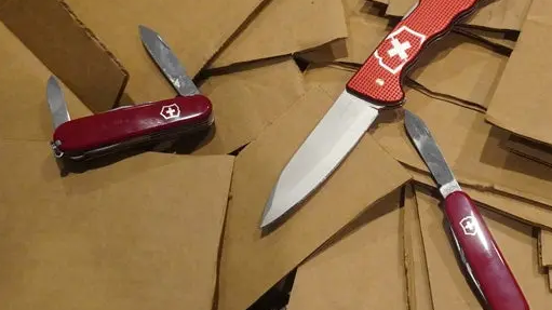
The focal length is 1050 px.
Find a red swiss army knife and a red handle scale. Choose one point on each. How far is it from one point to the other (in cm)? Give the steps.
Red swiss army knife: at (131, 117), depth: about 57.5 cm
Red handle scale: at (425, 28), depth: about 59.7 cm
Offset in the image plane: about 16.9 cm
Depth offset = 59.7 - 57.5 = 2.2 cm
Straight-line distance = sqrt(offset in the image plane^2 + depth offset^2) = sqrt(16.9^2 + 2.2^2) = 17.0 cm
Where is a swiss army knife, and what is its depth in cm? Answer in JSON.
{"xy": [381, 81], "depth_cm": 58.8}
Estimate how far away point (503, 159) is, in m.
0.58
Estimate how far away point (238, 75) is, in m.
0.62
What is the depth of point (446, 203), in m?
0.57
